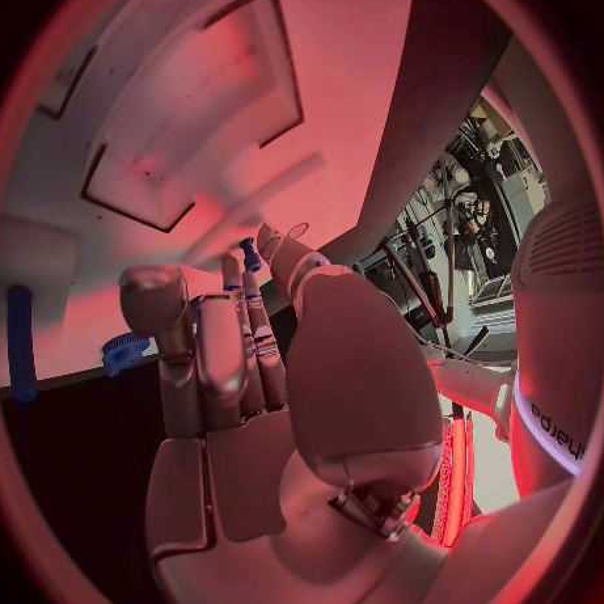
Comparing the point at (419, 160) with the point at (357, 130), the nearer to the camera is the point at (357, 130).
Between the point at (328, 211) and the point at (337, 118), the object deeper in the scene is the point at (328, 211).
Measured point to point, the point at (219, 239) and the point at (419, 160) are 23.4 centimeters apart.
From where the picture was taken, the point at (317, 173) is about 11.1 centimeters away.
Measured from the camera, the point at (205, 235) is 10.6 centimeters away.
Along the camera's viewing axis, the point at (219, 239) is 11.3 centimeters out.
